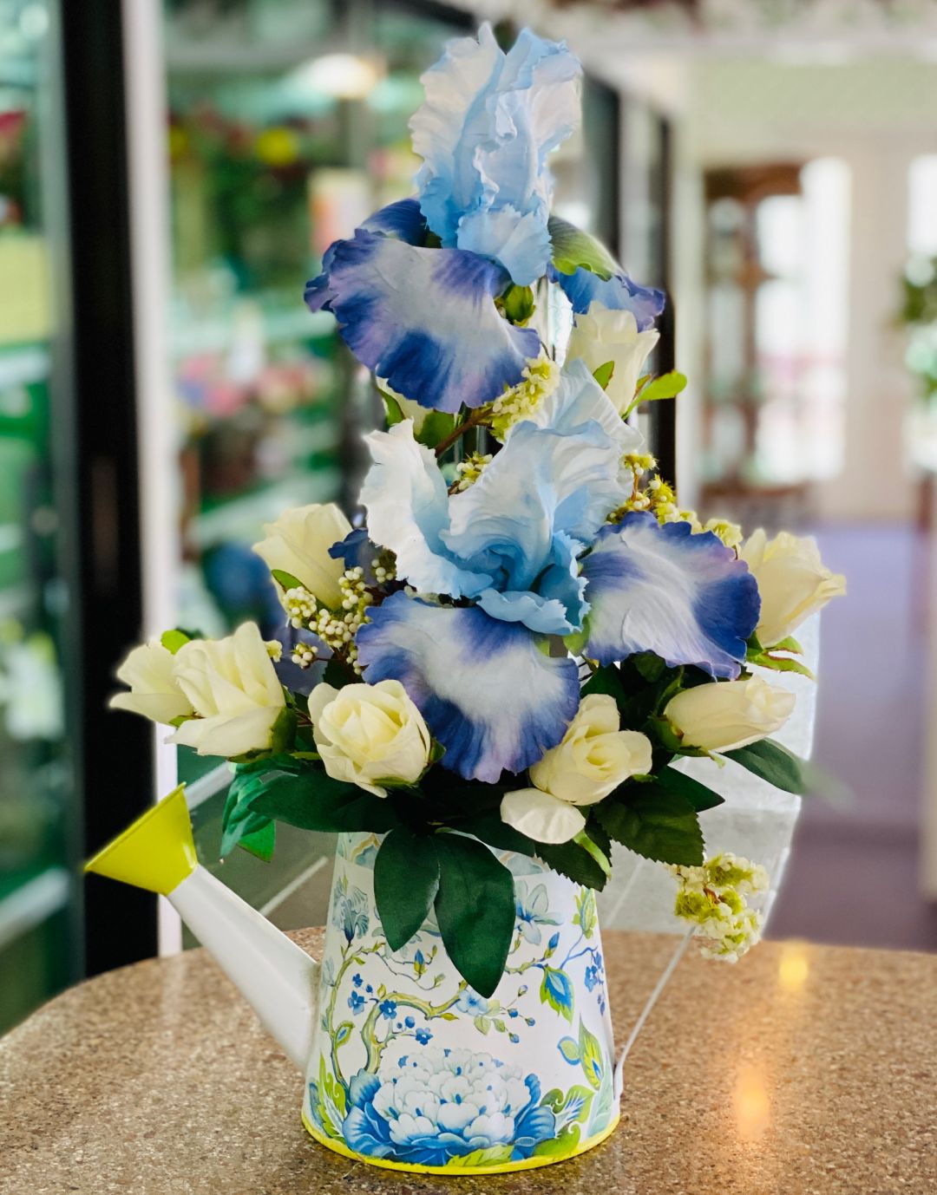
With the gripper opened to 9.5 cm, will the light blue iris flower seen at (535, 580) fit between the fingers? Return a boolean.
false

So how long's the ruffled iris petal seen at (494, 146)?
I'd say 10.3 cm.

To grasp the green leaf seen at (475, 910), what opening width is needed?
3.5 cm, roughly.

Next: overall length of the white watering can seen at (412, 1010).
It's about 27.4 cm long.

